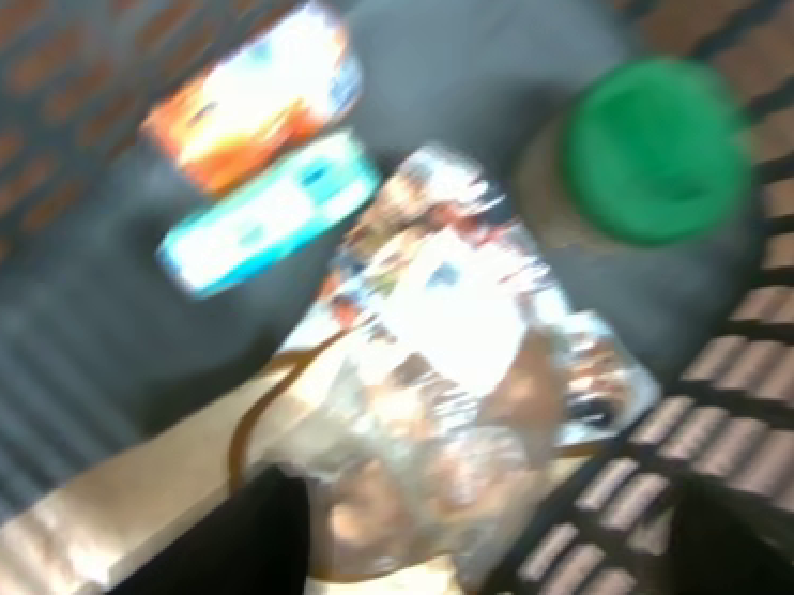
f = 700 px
Robot, how far are your fingertips from the lid, in inches?
=> 7.0 inches
